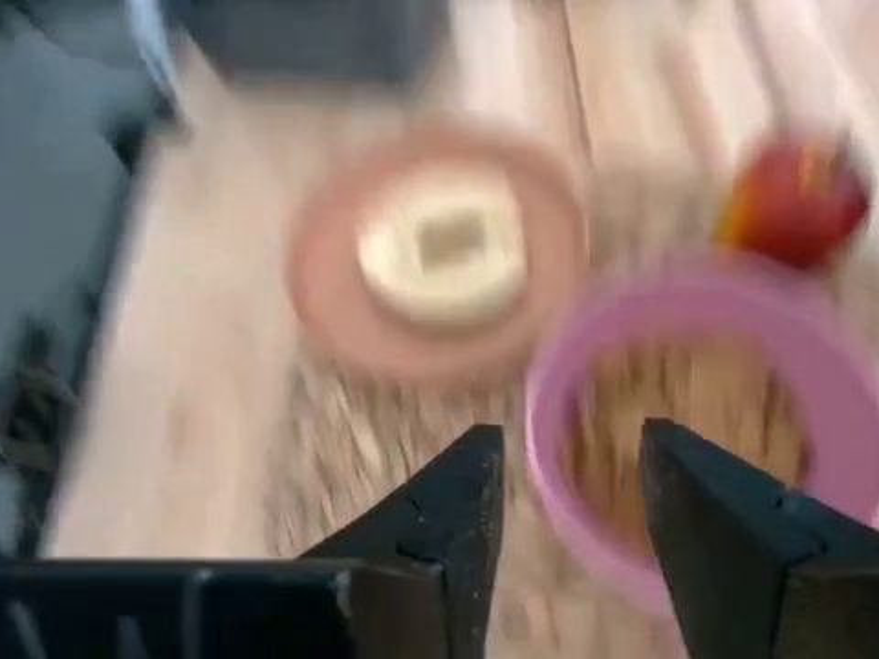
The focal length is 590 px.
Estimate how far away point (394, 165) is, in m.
0.394
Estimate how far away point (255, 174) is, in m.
0.425
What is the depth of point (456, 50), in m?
0.468
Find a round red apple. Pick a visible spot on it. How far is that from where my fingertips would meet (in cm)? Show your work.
Where the fingertips would meet: at (580, 432), depth ≈ 10.9 cm
Round red apple: at (797, 209), depth ≈ 28.5 cm
Forward = object depth - fingertip depth = 28.5 - 10.9 = 17.6 cm
Right of the fingertips ≈ 12.3 cm
Down from the fingertips ≈ -7.8 cm
Total distance = √(forward² + right² + down²) = √(17.6² + 12.3² + (-7.8)²) = 22.8 cm
